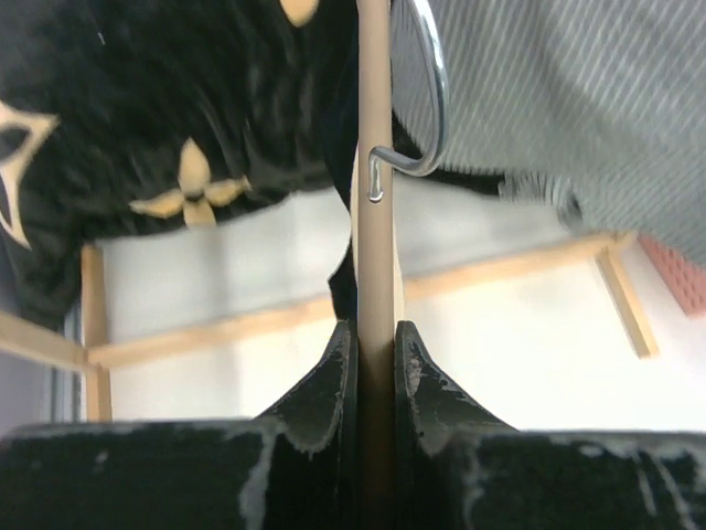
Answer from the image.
Report the depth value at pixel (653, 377). A rough figure will do. Answer: Looks like 51 cm.
Report the depth value at pixel (140, 261). A rough figure will do. Answer: Looks like 58 cm.
Report the depth value at pixel (191, 331). A rough figure will do. Answer: Looks like 50 cm.
Report the depth value at pixel (437, 410). A rough figure will do. Answer: Looks like 8 cm.
Report the depth value at pixel (127, 328). A rough figure will do. Answer: Looks like 55 cm.
